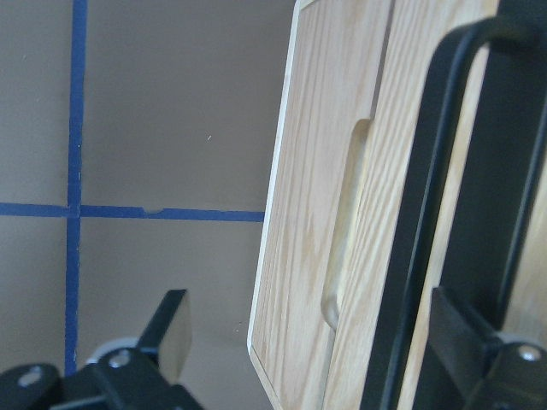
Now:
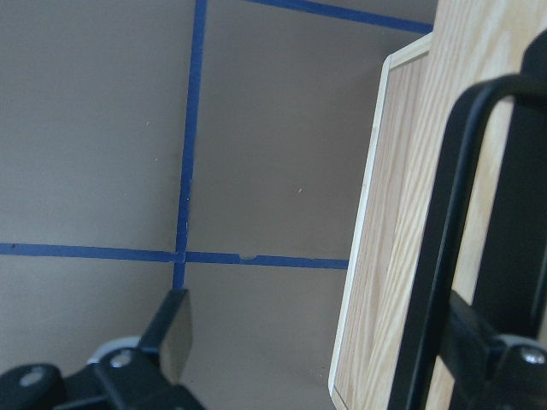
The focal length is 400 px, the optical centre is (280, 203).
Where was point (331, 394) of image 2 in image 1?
[249, 352]
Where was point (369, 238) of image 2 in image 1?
[281, 188]
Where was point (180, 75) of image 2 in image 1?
[62, 0]
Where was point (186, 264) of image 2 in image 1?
[81, 219]
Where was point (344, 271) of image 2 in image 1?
[259, 223]
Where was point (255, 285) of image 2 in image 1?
[163, 241]
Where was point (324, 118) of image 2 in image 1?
[233, 58]
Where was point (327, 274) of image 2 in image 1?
[241, 227]
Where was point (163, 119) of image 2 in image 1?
[44, 52]
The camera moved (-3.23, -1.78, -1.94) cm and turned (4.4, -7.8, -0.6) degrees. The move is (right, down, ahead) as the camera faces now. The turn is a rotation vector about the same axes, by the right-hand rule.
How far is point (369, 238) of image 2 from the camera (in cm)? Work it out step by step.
In image 1: (281, 188)
Lens distortion: small
With the camera's turn undone = (281, 188) rotated by (-4.4, 7.8, 0.6) degrees = (336, 219)
Disparity in x = 336 - 369 = -33 px
Pixels from centre = 336 - 280 = 56 px
Depth = (focal length · move right - pixels from centre · move ahead) / disparity = (400 · (-3.23) - 56 · (-1.94)) / (-33) = (-1292 - (-108.64)) / (-33) = -1183.36 / (-33) = 35.9 cm
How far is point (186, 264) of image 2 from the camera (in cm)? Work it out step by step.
In image 1: (81, 219)
Lens distortion: small
With the camera's turn undone = (81, 219) rotated by (-4.4, 7.8, 0.6) degrees = (144, 247)
Disparity in x = 144 - 186 = -42 px
Pixels from centre = 144 - 280 = -136 px
Depth = (focal length · move right - pixels from centre · move ahead) / disparity = (400 · (-3.23) - (-136) · (-1.94)) / (-42) = (-1292 - 263.84) / (-42) = -1555.84 / (-42) = 37.0 cm
